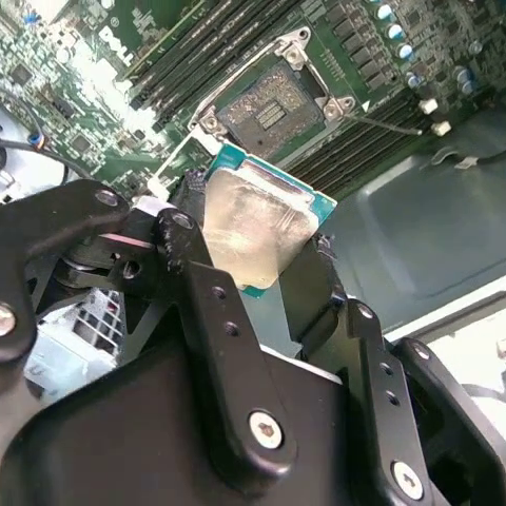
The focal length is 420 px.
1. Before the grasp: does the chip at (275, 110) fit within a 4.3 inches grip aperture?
yes
